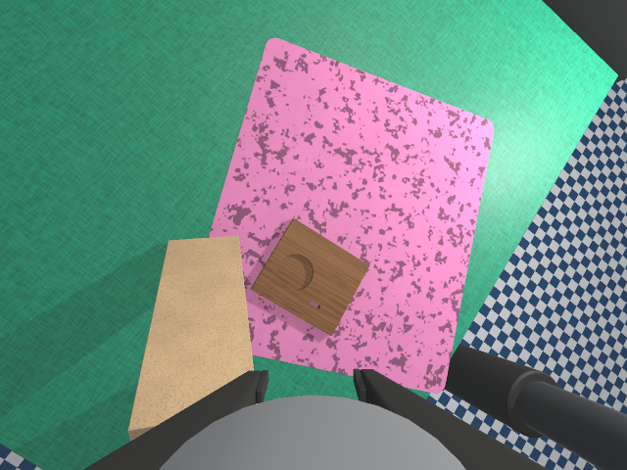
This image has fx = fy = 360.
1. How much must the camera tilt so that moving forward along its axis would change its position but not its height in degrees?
76°.
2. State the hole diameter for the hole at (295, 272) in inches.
2 inches.
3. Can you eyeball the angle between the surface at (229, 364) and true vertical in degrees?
35°.
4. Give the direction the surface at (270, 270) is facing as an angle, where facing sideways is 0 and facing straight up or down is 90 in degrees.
89°.
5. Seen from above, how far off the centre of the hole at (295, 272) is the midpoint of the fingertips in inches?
2 inches.
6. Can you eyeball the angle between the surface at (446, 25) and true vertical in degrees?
90°.
